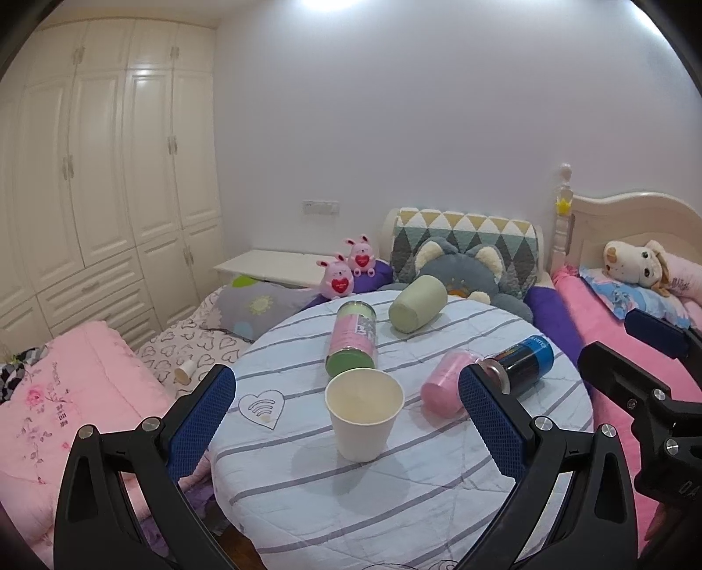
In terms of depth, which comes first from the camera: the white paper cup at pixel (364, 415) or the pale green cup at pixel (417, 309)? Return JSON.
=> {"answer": "white paper cup"}
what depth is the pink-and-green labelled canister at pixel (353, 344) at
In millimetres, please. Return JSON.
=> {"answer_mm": 343}
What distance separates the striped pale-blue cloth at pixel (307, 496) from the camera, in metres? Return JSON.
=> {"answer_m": 0.205}
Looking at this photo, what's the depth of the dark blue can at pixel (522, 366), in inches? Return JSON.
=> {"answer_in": 10.9}
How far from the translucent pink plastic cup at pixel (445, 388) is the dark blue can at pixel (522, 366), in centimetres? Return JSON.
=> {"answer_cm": 11.1}
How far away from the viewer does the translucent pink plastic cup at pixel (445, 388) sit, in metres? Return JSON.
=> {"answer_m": 0.276}
